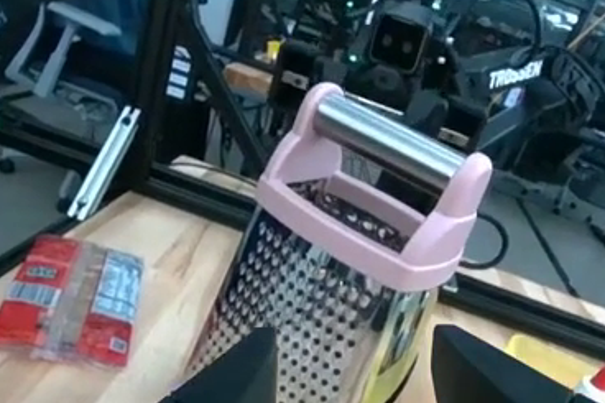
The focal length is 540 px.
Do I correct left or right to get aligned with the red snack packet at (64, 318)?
left
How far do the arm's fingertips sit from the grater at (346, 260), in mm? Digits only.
163
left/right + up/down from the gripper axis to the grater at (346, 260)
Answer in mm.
5 to the right / 38 down
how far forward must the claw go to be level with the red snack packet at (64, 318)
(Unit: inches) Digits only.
11.5
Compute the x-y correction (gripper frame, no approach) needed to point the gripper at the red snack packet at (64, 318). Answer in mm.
213 to the left / 137 down
